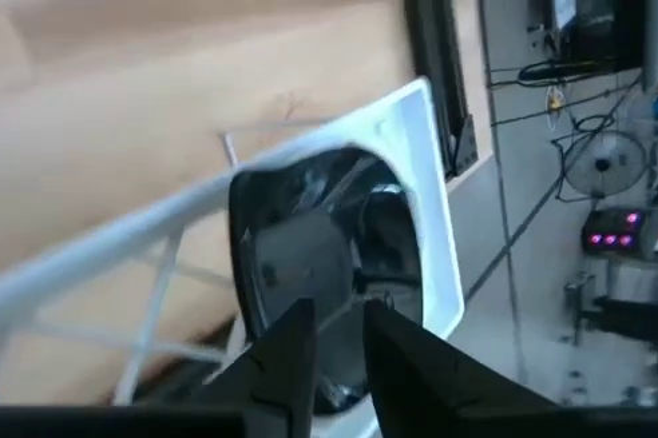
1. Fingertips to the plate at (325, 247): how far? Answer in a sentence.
The separation between the fingertips and the plate at (325, 247) measures 4.3 cm.
